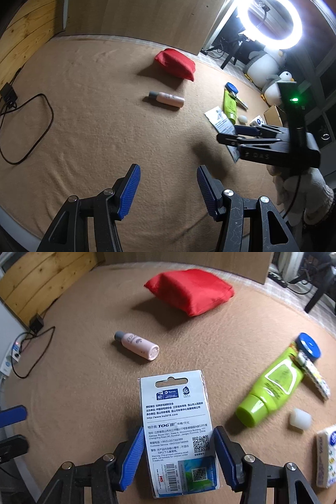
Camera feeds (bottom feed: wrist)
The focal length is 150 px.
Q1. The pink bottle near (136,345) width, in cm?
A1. About 2.1cm.

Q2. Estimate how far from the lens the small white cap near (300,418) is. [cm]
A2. About 12.6cm.

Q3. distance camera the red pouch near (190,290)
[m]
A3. About 0.164m.

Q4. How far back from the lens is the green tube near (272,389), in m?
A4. About 0.136m.

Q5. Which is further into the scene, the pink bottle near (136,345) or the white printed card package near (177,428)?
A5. The pink bottle.

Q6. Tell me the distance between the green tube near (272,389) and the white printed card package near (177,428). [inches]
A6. About 4.2in.

